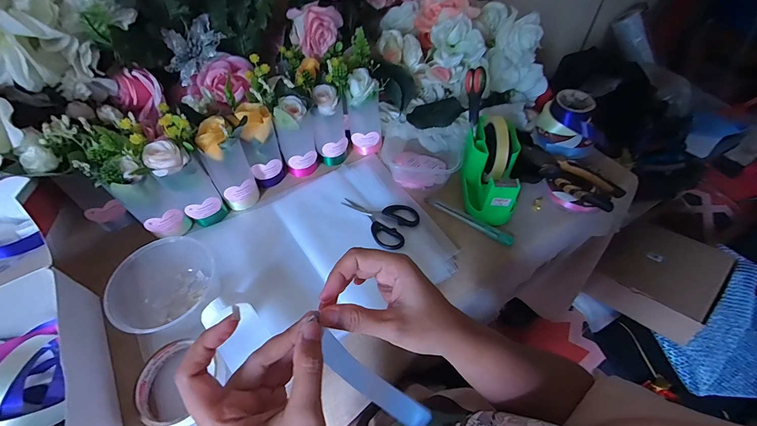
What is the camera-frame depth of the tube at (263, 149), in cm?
48.7
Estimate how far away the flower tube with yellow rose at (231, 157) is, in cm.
46.4
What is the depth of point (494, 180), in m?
0.442
